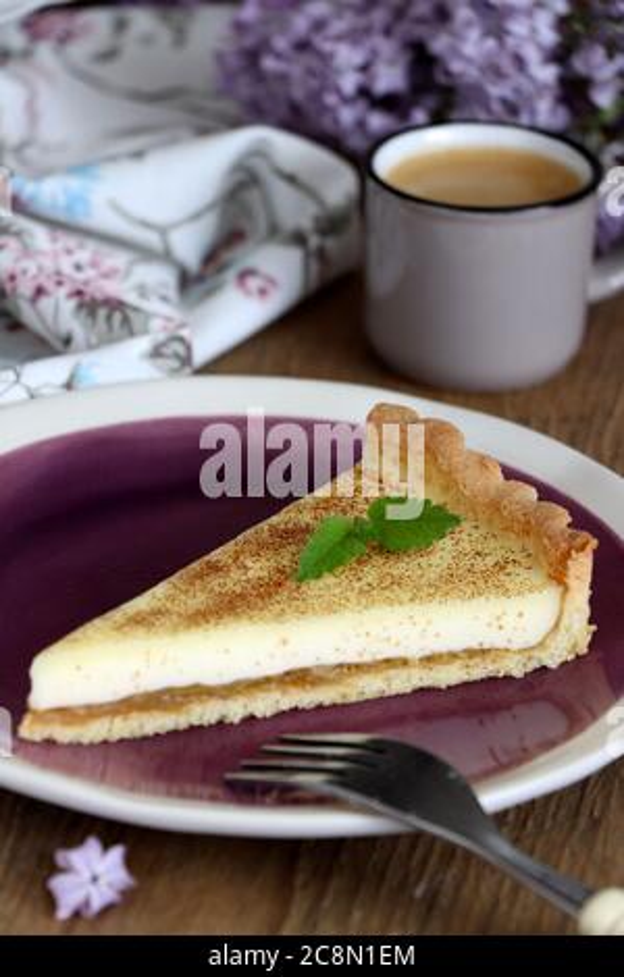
Guess how far the vanilla cream layer is from the lens. (in centimetres) Use a full sentence.
The z-distance from the camera to the vanilla cream layer is 57.1 cm.
Which sits in front relative to the camera, the spot at pixel (x=105, y=321) or the tart crust? Use a full sentence.
Between the spot at pixel (x=105, y=321) and the tart crust, the one that comes first in depth is the tart crust.
Find the distance between the pastry edge and the camera. (in centimetres) Use a full sentence.
The pastry edge lies at roughly 60.4 cm from the camera.
What depth does the camera see the slice of tart at? (in centimetres) Use a full sentence.
The distance from the camera to the slice of tart is 57.1 cm.
